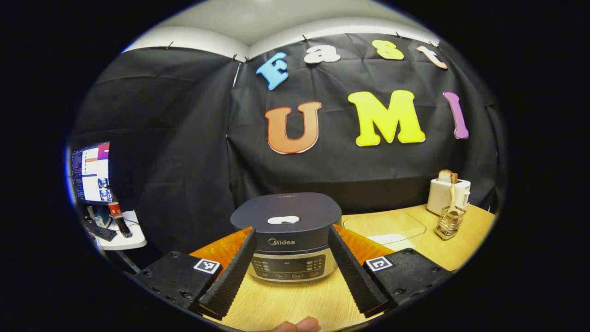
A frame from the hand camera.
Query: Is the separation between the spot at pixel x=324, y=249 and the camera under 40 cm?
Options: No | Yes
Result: Yes
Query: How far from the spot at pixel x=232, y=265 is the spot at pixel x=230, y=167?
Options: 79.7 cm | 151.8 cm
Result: 79.7 cm
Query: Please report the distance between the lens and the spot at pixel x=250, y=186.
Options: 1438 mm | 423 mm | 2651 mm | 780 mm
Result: 780 mm
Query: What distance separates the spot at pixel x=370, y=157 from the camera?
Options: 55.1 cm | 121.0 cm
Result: 55.1 cm
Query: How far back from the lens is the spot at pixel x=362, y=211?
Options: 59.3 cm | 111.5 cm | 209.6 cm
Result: 59.3 cm
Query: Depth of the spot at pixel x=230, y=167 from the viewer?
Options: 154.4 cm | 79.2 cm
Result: 79.2 cm
